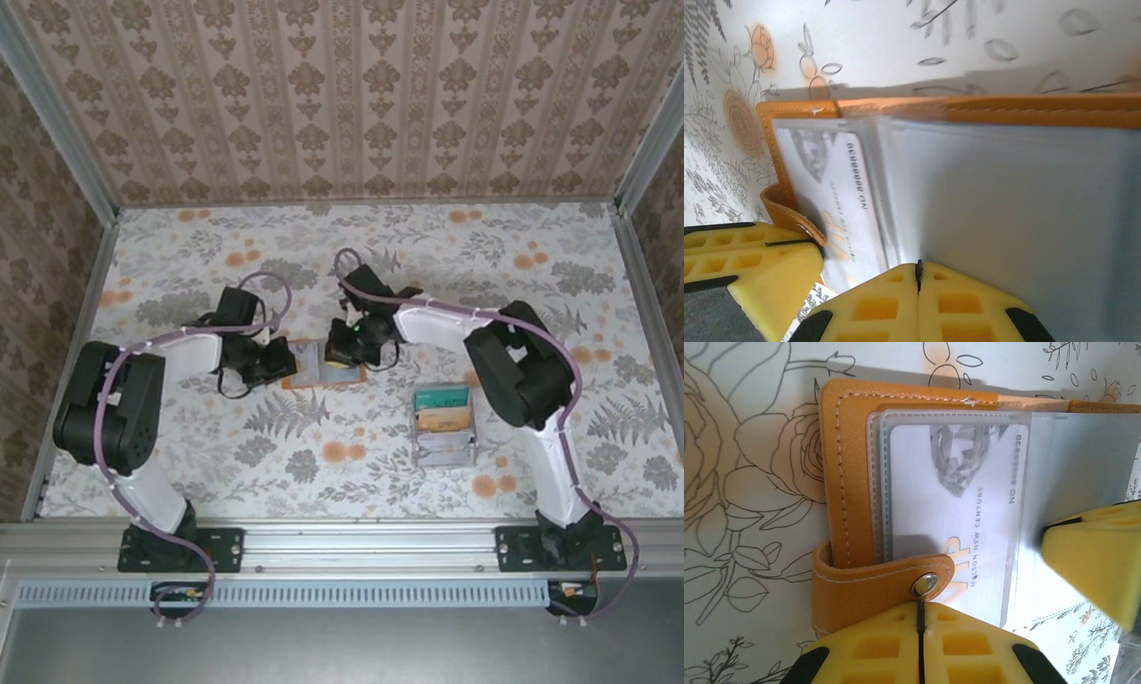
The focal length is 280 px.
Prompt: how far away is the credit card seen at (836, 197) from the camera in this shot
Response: About 11.1 centimeters.

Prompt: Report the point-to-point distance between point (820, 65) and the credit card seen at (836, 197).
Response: About 5.0 centimeters.

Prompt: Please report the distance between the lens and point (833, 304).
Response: About 6.8 centimeters.

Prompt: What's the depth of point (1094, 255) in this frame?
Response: About 6.1 centimeters.

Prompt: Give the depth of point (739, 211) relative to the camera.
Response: About 21.6 centimeters.

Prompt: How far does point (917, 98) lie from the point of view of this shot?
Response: About 8.1 centimeters.

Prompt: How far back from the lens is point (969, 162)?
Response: About 7.1 centimeters.

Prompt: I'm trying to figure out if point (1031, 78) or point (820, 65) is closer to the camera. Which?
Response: Point (1031, 78).

